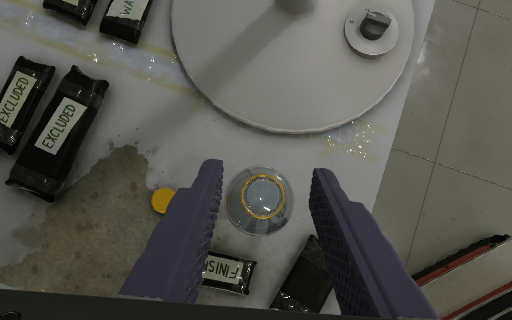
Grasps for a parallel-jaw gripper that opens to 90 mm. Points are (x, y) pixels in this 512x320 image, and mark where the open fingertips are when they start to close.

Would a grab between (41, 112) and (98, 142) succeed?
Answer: Yes

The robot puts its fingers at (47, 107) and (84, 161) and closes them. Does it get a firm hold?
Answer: Yes

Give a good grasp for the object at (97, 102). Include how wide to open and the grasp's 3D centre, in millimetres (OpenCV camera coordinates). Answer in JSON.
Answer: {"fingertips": [[37, 121], [95, 146]], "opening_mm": 81, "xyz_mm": [-239, -33, 456]}

